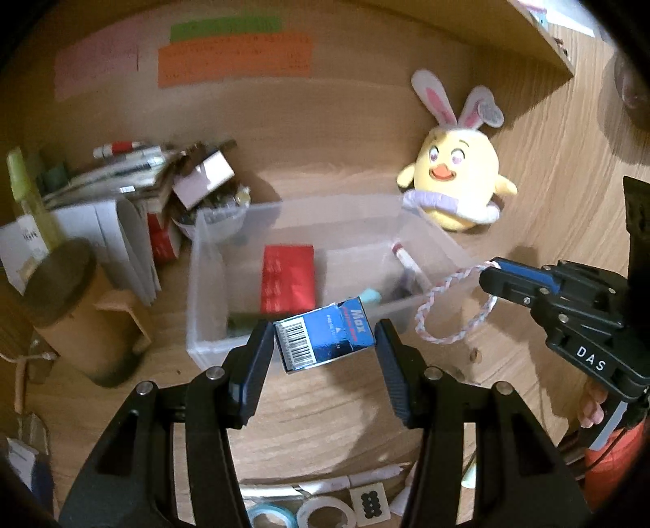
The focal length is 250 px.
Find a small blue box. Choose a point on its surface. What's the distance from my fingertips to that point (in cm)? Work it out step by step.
Where the fingertips would meet: pixel (324, 327), depth ≈ 13.1 cm
Small blue box: pixel (325, 339), depth ≈ 11.7 cm
Forward = object depth - fingertip depth = 11.7 - 13.1 = -1.4 cm
Right of the fingertips ≈ 0.1 cm
Down from the fingertips ≈ 0.3 cm
Distance = sqrt(forward^2 + right^2 + down^2) = sqrt((-1.4)^2 + 0.1^2 + 0.3^2) = 1.4 cm
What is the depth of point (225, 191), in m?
0.302
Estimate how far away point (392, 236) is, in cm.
34.8
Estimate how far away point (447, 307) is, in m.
0.224
